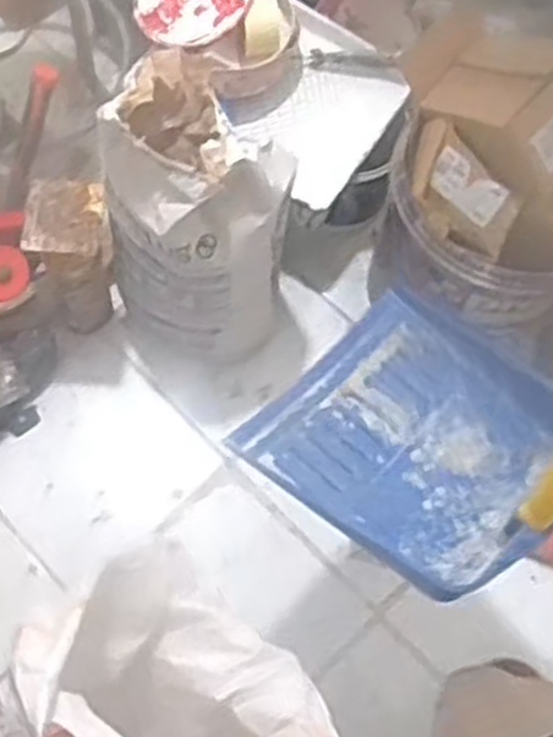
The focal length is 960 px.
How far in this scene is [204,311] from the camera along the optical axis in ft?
4.14

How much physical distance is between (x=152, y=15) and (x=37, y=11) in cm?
44.9

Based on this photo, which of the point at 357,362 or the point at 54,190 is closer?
the point at 357,362

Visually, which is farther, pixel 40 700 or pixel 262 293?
pixel 262 293

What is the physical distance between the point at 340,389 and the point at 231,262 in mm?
260

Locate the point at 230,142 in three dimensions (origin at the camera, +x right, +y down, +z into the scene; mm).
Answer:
(-52, -251, 1052)

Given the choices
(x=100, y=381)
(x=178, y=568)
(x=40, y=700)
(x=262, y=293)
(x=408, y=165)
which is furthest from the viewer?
(x=100, y=381)

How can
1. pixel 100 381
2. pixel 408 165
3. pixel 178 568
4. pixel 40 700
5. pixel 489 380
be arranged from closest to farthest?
pixel 40 700 → pixel 178 568 → pixel 489 380 → pixel 408 165 → pixel 100 381

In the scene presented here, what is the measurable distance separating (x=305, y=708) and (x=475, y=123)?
26.42 inches

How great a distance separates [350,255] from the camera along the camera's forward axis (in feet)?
5.07

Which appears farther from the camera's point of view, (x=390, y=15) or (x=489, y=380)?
(x=390, y=15)

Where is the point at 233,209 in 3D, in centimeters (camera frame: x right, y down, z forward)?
(-5.2, -18.6, 111.2)

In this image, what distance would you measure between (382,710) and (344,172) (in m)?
0.74

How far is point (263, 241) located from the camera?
119.3cm

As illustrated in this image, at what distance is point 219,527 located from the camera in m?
1.43

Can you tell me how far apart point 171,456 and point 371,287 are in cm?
41.4

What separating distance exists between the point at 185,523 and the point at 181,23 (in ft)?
2.35

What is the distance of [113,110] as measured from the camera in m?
1.01

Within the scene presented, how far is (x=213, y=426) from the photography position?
1.47 metres

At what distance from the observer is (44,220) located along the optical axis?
1.21 m

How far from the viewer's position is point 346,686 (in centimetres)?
136.7

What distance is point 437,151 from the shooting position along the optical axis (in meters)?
1.17

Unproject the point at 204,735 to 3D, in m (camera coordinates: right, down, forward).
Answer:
(-0.072, 0.355, 0.950)
